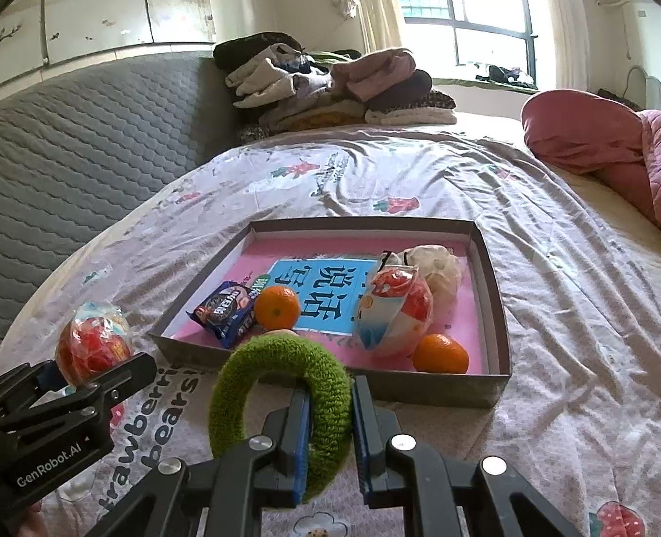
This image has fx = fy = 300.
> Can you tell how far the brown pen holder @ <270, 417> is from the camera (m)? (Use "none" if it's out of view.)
none
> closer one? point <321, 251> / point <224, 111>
point <321, 251>
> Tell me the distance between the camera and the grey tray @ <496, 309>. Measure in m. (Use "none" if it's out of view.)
0.213
